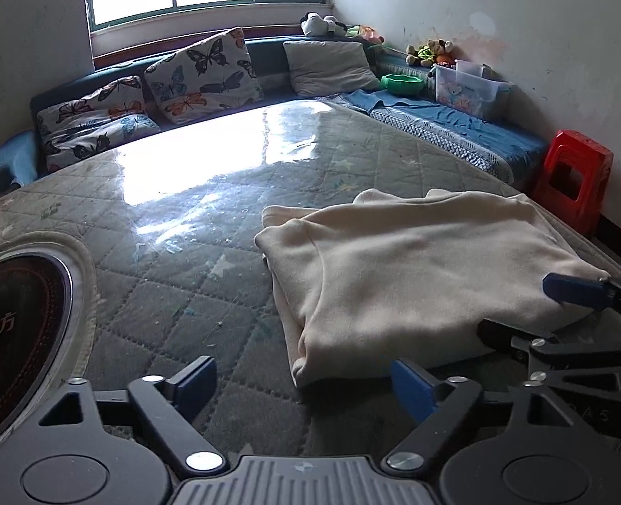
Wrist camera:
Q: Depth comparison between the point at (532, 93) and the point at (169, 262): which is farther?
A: The point at (532, 93).
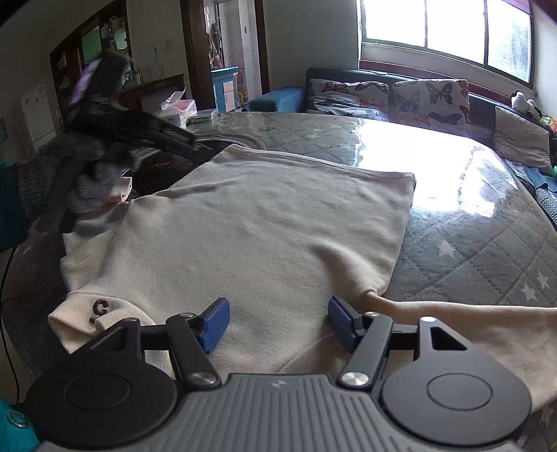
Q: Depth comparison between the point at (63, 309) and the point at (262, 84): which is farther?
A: The point at (262, 84).
